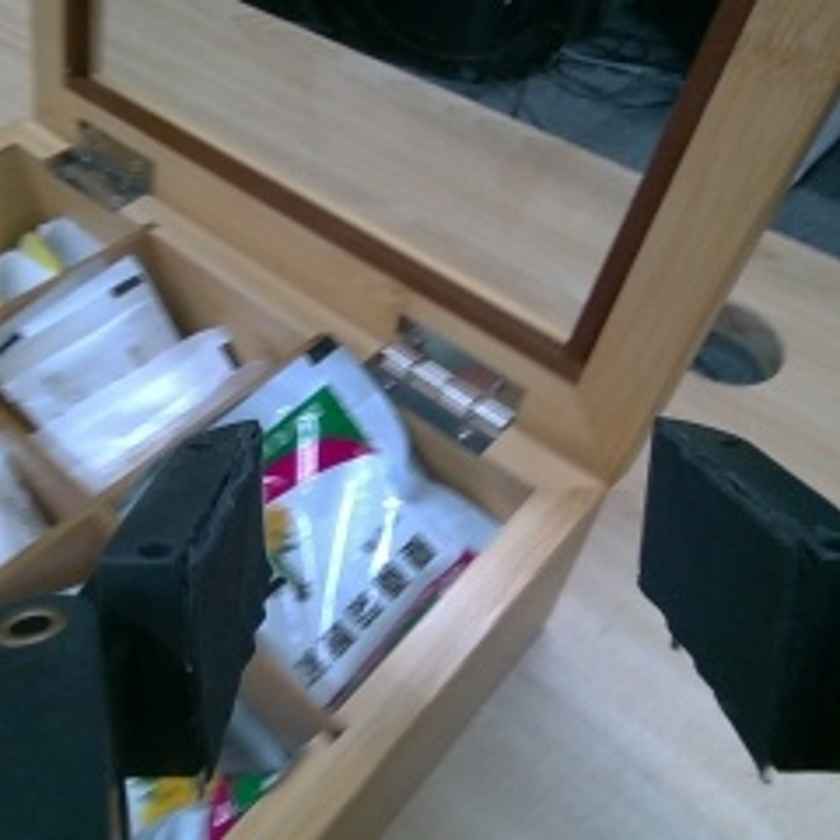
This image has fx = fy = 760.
Sliding the lid straight sideways in the image until it meets the hinge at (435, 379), which direction would it travel: left or right?
=> left
A robot ignoring depth compares the image sizes of the hinge and the lid. Would it underestimate or overestimate the true size of the hinge relative to the lid?
=> overestimate
If the lid were knocked directly away from the hinge, would it slide toward the left or right edge of the picture?
=> right
